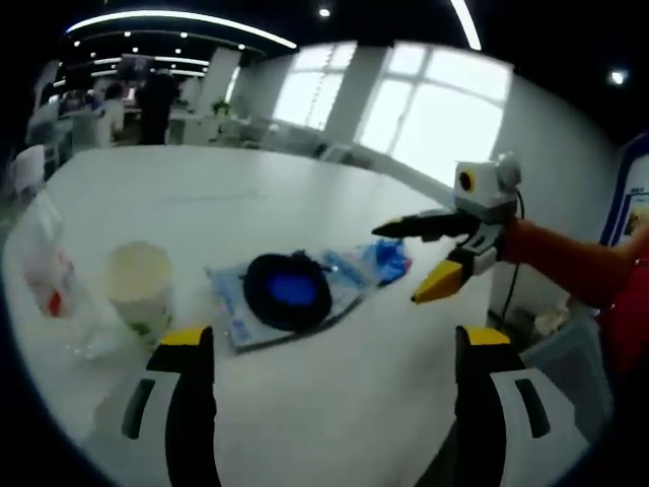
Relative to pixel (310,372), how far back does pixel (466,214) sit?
approximately 5.4 centimeters
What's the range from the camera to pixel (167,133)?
approximately 188.1 centimeters
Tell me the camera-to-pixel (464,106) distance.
approximately 173.8 centimeters
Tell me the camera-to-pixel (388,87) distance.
approximately 232.3 centimeters
